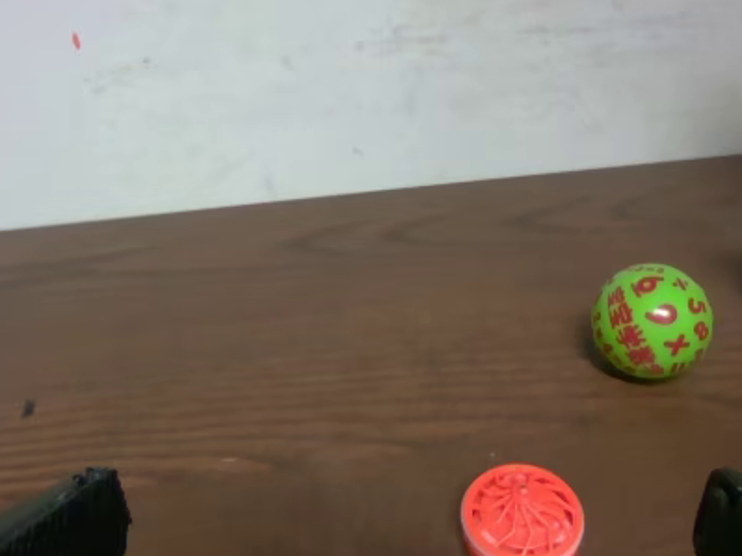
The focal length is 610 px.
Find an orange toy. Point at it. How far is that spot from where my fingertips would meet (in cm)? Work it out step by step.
Where the fingertips would meet: pixel (394, 501), depth ≈ 9.5 cm
Orange toy: pixel (521, 508), depth ≈ 26.0 cm
Ahead = object depth − fingertip depth = 26.0 − 9.5 = 16.5 cm
Right of the fingertips ≈ 5.3 cm
Down from the fingertips ≈ 6.1 cm
Total distance = √(ahead² + right² + down²) = √(16.5² + 5.3² + 6.1²) = 18.4 cm
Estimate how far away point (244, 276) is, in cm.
48.9
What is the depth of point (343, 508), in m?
0.295
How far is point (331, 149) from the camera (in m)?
0.577
